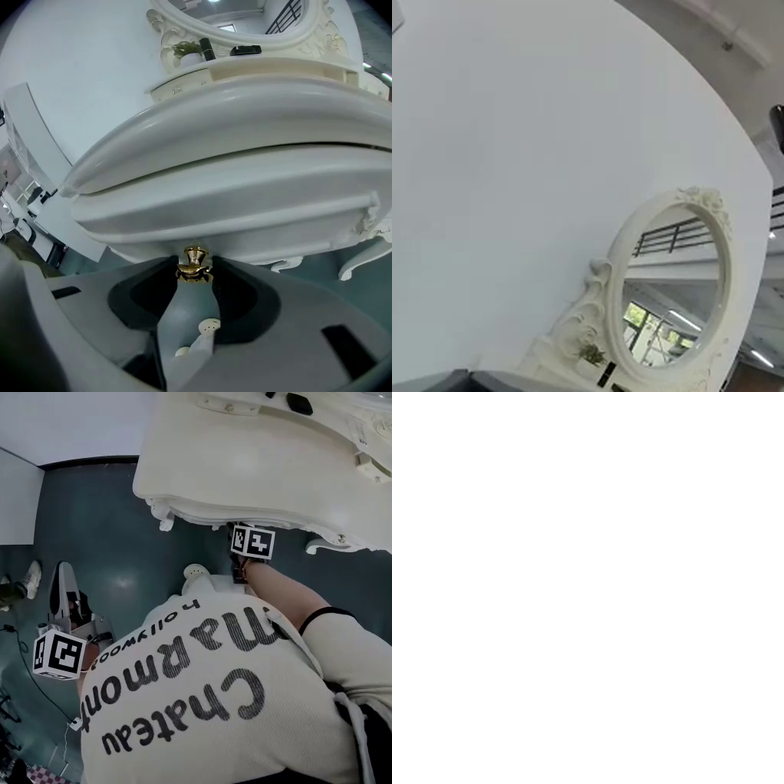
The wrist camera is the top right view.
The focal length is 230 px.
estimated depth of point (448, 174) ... 67.0 centimeters
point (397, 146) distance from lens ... 64.0 centimeters
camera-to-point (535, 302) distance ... 64.5 centimeters
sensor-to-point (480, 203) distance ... 67.7 centimeters
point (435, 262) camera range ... 56.5 centimeters
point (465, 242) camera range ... 62.0 centimeters
